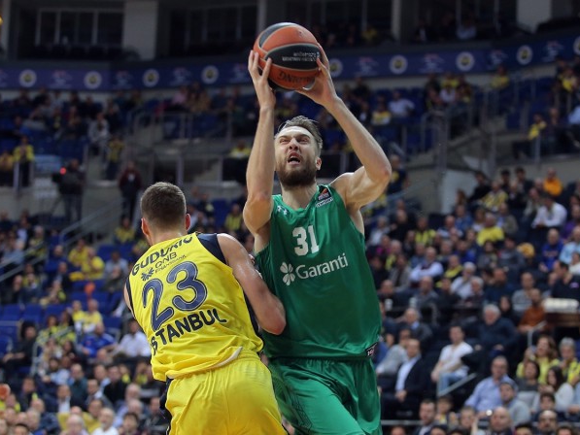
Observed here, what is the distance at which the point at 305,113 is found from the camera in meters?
28.7

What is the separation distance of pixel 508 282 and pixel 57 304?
971cm

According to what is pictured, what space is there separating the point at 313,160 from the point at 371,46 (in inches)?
973

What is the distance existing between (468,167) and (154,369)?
20.3m

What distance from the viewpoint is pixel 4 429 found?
48.3ft

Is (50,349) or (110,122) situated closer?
(50,349)

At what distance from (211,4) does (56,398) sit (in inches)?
745

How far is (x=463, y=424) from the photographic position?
13.5 meters

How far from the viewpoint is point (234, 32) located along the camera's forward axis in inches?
1365

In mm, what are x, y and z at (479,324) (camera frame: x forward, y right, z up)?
(16624, 2721, -1542)

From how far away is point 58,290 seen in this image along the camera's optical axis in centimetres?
2337

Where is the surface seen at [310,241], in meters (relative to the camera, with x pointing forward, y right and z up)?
(6.42, 0.11, -0.13)

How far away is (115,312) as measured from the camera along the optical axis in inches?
878

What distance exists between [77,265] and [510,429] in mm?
14277

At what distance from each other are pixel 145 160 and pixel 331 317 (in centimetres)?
2299

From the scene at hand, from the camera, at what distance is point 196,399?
5.82 metres

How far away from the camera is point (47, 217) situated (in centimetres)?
2811

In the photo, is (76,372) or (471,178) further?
(471,178)

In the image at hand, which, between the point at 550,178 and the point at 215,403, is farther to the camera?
the point at 550,178

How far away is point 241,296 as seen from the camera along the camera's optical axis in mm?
6085

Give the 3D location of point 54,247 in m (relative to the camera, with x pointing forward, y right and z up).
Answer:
(26.47, -5.39, -0.68)

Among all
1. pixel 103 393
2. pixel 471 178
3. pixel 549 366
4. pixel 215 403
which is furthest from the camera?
pixel 471 178

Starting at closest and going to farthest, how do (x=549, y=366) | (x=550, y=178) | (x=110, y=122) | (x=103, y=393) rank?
(x=549, y=366) < (x=103, y=393) < (x=550, y=178) < (x=110, y=122)
